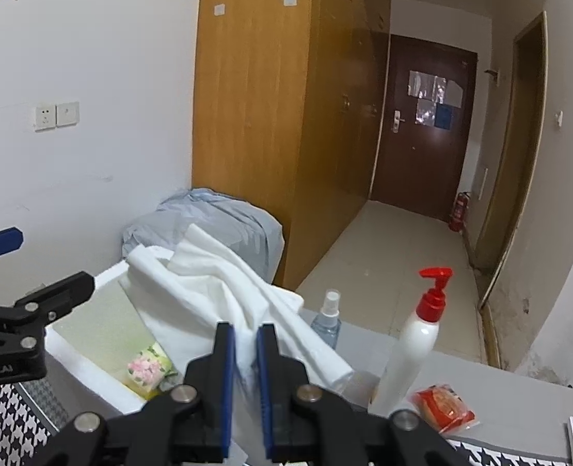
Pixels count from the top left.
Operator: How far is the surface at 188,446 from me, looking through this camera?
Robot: 0.06 m, roughly.
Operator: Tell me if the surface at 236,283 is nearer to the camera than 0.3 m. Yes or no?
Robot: Yes.
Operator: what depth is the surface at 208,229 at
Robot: Close to 1.24 m.
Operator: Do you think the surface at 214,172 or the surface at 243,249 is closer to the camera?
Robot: It looks like the surface at 243,249 is nearer.
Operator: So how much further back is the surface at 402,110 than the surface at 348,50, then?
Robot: The surface at 402,110 is 1.55 m farther back.
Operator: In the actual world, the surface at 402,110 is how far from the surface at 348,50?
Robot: They're about 1.82 m apart.
